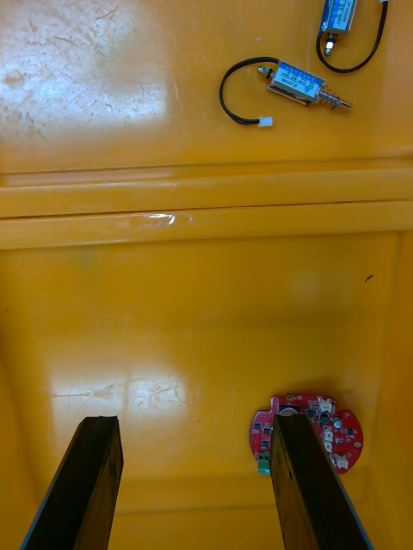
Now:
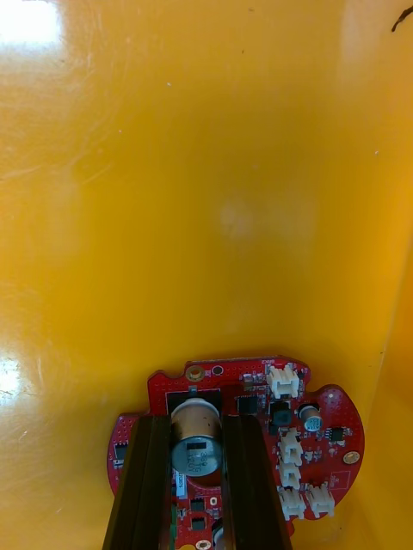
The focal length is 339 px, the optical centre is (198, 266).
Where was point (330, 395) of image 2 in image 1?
[346, 414]
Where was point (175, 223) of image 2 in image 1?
[285, 342]
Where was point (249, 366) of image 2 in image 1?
[312, 397]
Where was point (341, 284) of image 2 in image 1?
[351, 366]
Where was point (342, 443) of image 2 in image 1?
[353, 436]
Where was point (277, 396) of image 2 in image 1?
[323, 411]
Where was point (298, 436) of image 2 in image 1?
[331, 430]
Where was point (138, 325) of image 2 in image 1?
[268, 376]
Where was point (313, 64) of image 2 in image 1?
[335, 294]
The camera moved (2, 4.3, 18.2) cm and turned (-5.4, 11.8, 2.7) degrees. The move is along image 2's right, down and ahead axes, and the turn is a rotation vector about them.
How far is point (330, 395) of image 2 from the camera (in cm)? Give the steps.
Same point in image 1: (346, 414)
Lens distortion: small
Without the rotation = (346, 414) rotated by (5.4, -11.8, -2.7) degrees = (271, 364)
Parallax in x = 271 - 330 = -59 px
Pixels from centre = 271 - 198 = 73 px
Depth = (focal length · move right - pixels from centre · move ahead) / parallax = (339 · 2 - 73 · 18.2) / (-59) = (678 - 1328.6) / (-59) = -650.6 / (-59) = 11.0 cm
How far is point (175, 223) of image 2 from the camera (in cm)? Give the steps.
Same point in image 1: (285, 342)
Lens distortion: small
Without the rotation = (285, 342) rotated by (5.4, -11.8, -2.7) degrees = (215, 305)
Parallax in y = 305 - 223 = 82 px
Pixels from centre = 305 - 266 = 39 px
Depth = (focal length · move down - pixels from centre · move ahead) / parallax = (339 · 4.3 - 39 · 18.2) / 82 = (1457.7 - 709.8) / 82 = 747.9 / 82 = 9.1 cm
